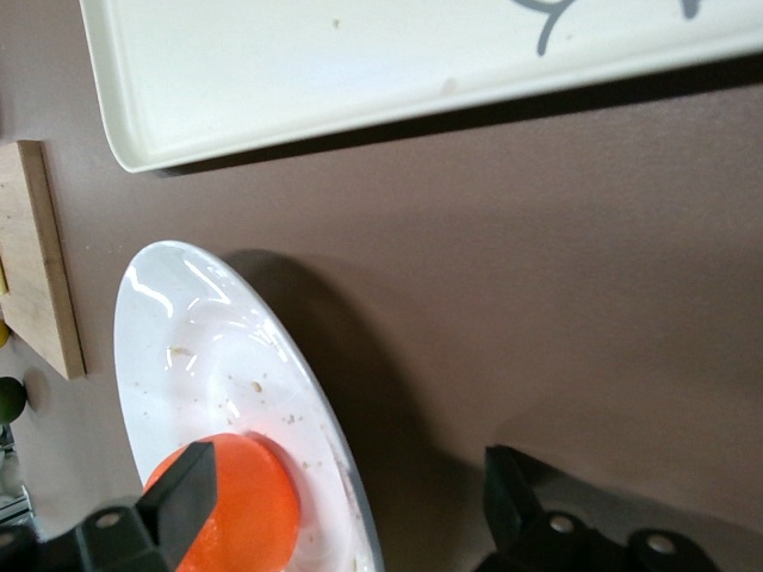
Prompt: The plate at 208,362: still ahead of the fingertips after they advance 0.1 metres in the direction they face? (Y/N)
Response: N

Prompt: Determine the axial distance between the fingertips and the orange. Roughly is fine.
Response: 0.01 metres

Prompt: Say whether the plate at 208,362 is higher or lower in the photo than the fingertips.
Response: Higher

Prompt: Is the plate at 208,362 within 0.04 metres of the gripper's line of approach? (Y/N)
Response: N

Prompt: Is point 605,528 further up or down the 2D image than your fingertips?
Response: Down

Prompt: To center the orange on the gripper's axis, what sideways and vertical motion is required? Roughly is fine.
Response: Left by 0.04 metres, down by 0.04 metres

